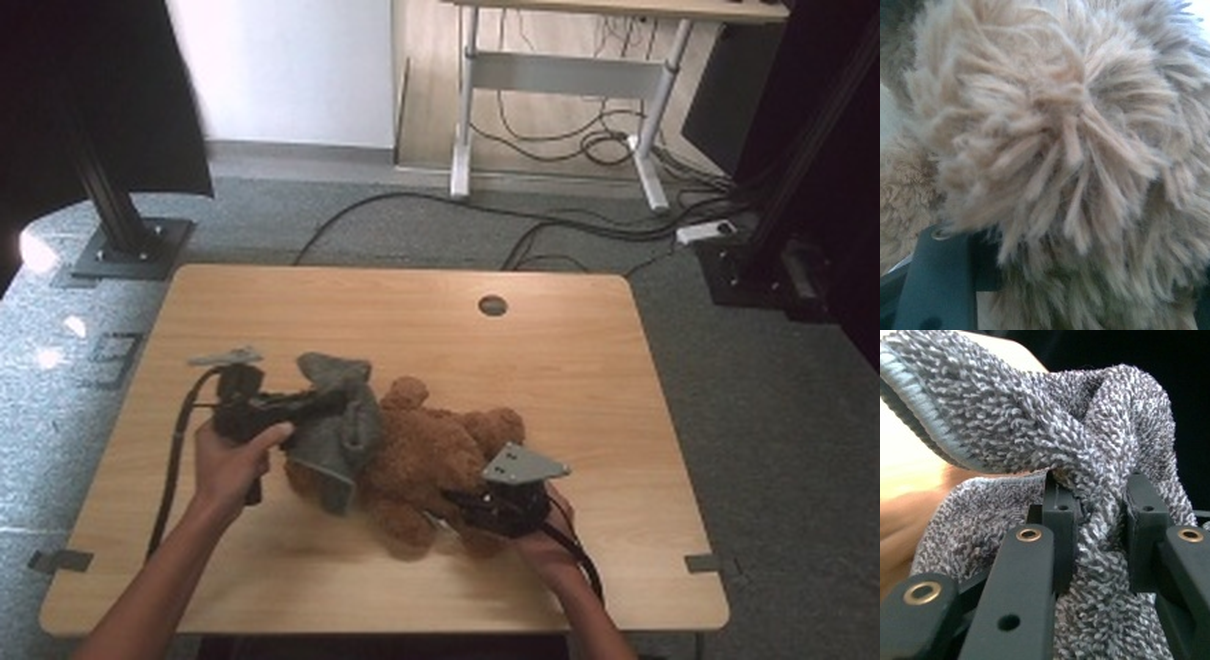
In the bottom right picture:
Distance from camera: which is greater, the spot at pixel 888,568 or the spot at pixel 1118,580?

Ranking the spot at pixel 888,568 and the spot at pixel 1118,580 by depth, the farther comes out as the spot at pixel 888,568.

Distance from camera: which is greater, the spot at pixel 899,448 or the spot at pixel 1151,517?

Ranking the spot at pixel 899,448 and the spot at pixel 1151,517 by depth, the farther comes out as the spot at pixel 899,448.

Distance from camera: which is greater, the spot at pixel 1009,550 or the spot at pixel 1118,425?

Ranking the spot at pixel 1009,550 and the spot at pixel 1118,425 by depth, the farther comes out as the spot at pixel 1118,425.

